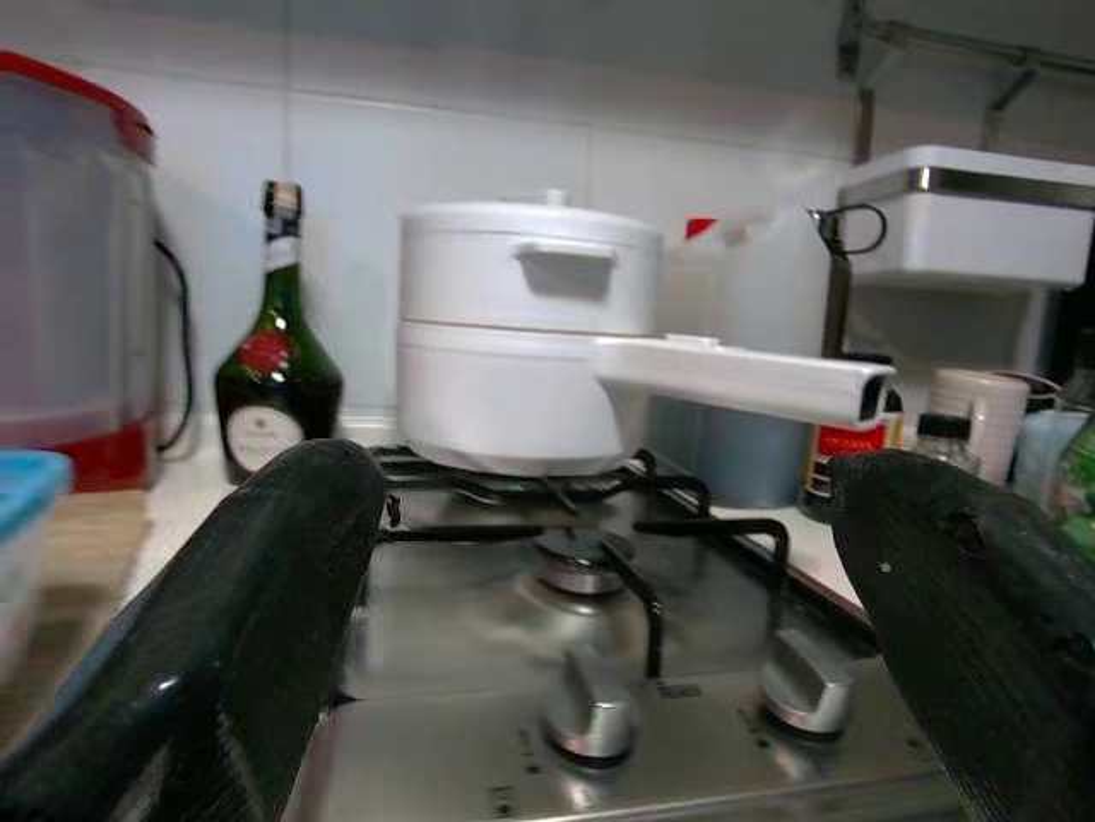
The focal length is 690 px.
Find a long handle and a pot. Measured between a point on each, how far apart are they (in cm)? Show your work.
Long handle: at (808, 389), depth ≈ 34.6 cm
Pot: at (534, 363), depth ≈ 43.1 cm
Difference across the image ≈ 14.0 cm
Depth difference = 43.1 − 34.6 = 8.5 cm
Straight-line distance = √(difference across the image² + depth difference²) = √(14.0² + 8.5²) = 16.4 cm
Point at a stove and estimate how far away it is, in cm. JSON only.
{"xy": [575, 649], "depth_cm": 24.0}
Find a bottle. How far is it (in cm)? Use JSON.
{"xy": [279, 384], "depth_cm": 52.5}
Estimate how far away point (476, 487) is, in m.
0.454
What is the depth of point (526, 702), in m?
0.244
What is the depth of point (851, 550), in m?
0.094
